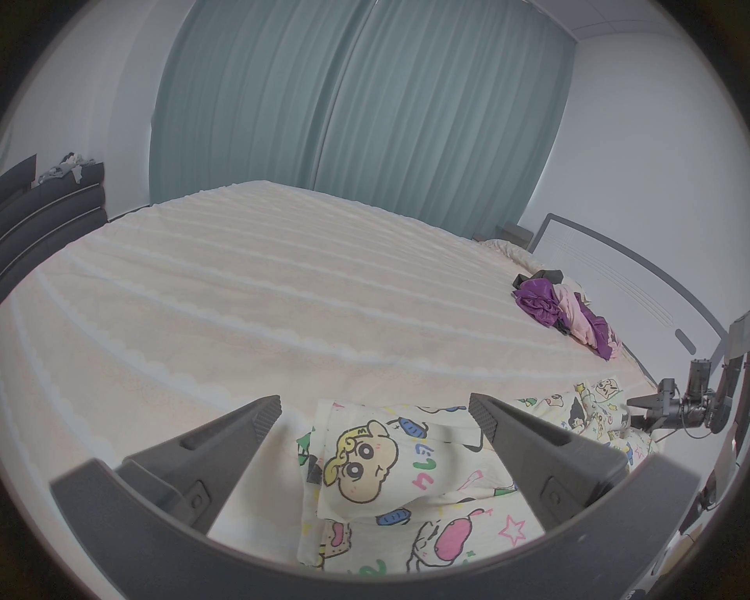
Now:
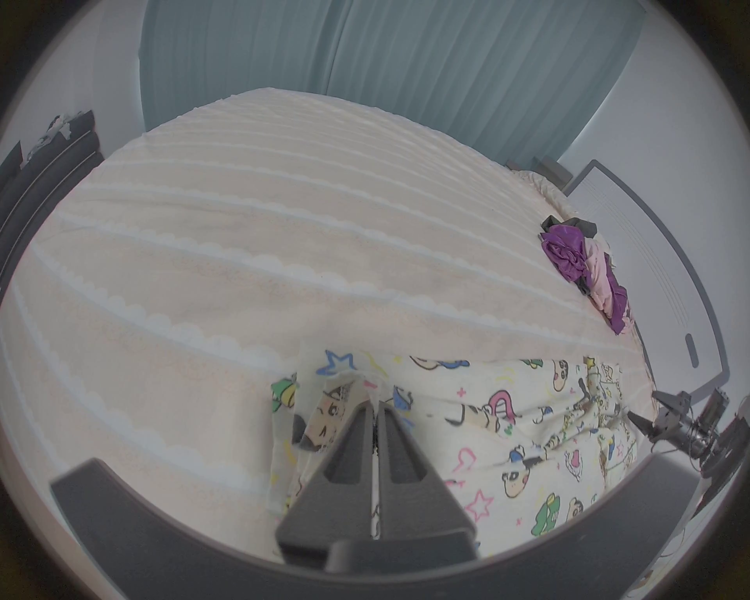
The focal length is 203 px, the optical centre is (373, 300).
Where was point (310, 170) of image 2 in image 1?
[311, 259]
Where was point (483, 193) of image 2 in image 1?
[457, 267]
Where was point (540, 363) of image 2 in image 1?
[535, 401]
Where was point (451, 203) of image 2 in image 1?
[431, 280]
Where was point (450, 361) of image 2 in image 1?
[451, 407]
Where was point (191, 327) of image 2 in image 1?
[217, 388]
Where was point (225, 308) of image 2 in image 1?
[250, 373]
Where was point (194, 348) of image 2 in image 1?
[220, 406]
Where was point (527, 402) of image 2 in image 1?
hidden
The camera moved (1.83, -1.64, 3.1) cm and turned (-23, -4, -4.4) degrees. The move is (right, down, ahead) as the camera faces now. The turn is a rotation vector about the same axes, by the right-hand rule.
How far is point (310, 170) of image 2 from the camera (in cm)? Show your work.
In image 1: (311, 259)
Lens distortion: too large to triangulate
Depth by eye ≈ 25.8 cm
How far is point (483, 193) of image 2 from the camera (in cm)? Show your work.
In image 1: (457, 267)
Lens distortion: too large to triangulate
Depth by eye ≈ 44.5 cm
